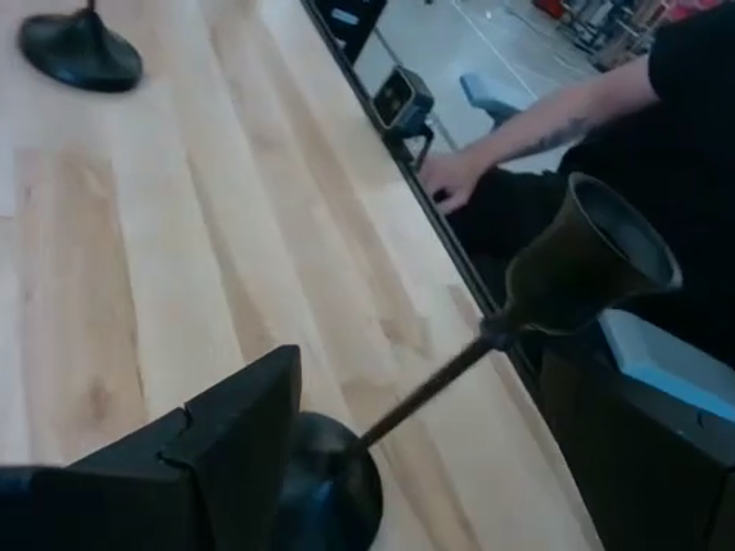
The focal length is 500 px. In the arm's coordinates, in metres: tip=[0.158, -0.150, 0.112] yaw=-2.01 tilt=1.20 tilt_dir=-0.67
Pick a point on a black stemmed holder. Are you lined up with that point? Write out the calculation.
Black stemmed holder: pixel (71, 46)
Going straight down, the gripper lands at: (247, 526)
Error right in the picture ~ -0.153 m
Error up in the picture ~ 0.221 m
Picture right, in the arm's axes = (cos(yaw), sin(yaw)) = (cos(-2.01), sin(-2.01)) = (-0.425, -0.905)
Picture up, in the arm's axes = (-sin(yaw), cos(yaw)) = (0.905, -0.425)
Move = error right * picture right + error up * picture up = -0.153 * (-0.425, -0.905) + 0.221 * (0.905, -0.425) = (0.265, 0.045) m
Goal = tip + move = (0.158, -0.150) + (0.265, 0.045) = (0.423, -0.105) m
Distance to move = sqrt(0.265**2 + 0.045**2) = 0.269 m
Lined up (within 0.02 m)? 0.269 >= 0.02, so no
